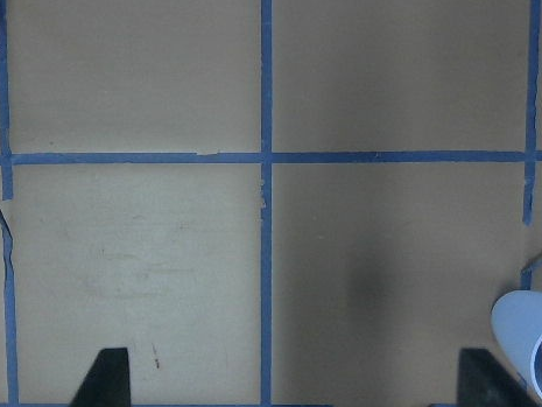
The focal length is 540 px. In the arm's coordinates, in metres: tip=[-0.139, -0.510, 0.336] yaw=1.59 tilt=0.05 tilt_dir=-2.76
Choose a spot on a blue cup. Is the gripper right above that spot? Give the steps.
Blue cup: at (526, 316)
Spot straight below the gripper: (268, 207)
Gap right in the image ≈ 0.215 m
Gap up in the image ≈ -0.086 m
Image right, in the arm's axes = (cos(yaw), sin(yaw)) = (cos(1.59), sin(1.59)) = (-0.019, 1.000)
Image up, in the arm's axes = (-sin(yaw), cos(yaw)) = (-1.000, -0.019)
Move = gap right × image right + gap up × image up = 0.215 × (-0.019, 1.000) + (-0.086) × (-1.000, -0.019) = (0.082, 0.217) m
Target = tip + move = (-0.139, -0.510) + (0.082, 0.217) = (-0.057, -0.293) m
Length of the move = √(0.082² + 0.217²) = 0.232 m
Lined up (within 0.02 m)? 0.232 ≥ 0.02, so no
